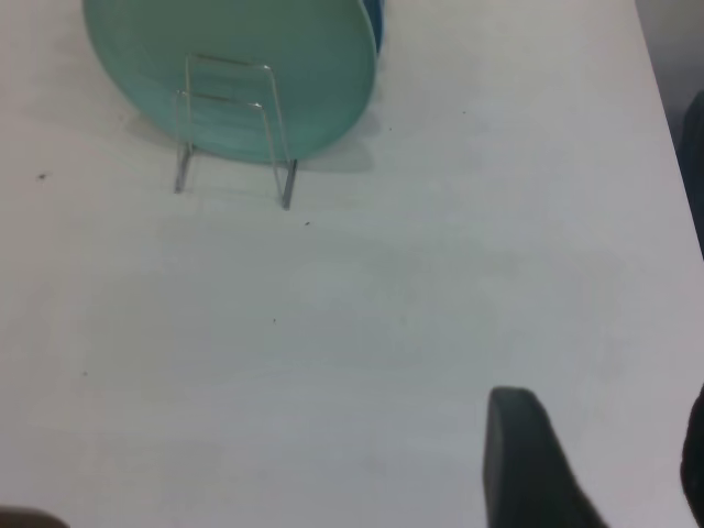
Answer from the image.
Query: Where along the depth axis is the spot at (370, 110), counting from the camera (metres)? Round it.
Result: 0.59 m
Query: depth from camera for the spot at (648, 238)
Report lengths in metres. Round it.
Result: 0.53 m
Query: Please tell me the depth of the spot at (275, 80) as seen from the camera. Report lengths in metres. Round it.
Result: 0.52 m
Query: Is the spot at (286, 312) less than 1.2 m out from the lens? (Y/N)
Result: Y
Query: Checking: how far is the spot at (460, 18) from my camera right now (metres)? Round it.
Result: 0.66 m
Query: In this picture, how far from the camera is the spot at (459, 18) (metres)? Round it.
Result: 0.66 m
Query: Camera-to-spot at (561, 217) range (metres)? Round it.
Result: 0.54 m
